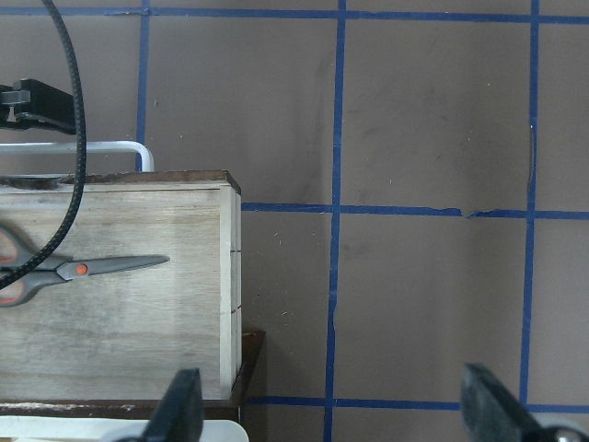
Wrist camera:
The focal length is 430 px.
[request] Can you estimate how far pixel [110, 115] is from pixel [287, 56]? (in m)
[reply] 0.230m
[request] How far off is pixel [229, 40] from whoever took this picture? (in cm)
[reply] 52.5cm
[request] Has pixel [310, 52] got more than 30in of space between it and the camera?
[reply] Nope
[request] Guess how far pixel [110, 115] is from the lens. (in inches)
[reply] 20.8in
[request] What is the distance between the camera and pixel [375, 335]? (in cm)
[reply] 52.7cm
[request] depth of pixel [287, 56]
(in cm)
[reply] 52.4cm
